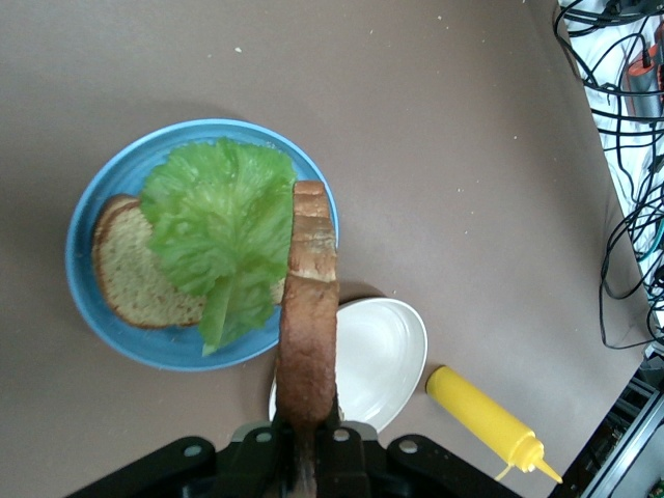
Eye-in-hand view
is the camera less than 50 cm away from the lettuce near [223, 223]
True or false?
True
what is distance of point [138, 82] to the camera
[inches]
It's 10.1 in away.
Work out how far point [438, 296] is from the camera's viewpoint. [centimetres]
Approximately 49.8 cm.
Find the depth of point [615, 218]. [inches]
26.5 in.
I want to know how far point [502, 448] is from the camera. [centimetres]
About 43.4 cm.
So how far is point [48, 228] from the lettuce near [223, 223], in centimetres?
It's about 11.8 cm.
